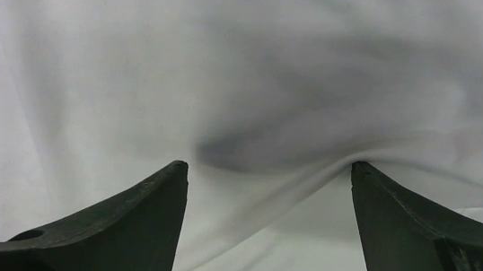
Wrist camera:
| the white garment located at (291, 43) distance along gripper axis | 0.024 m |
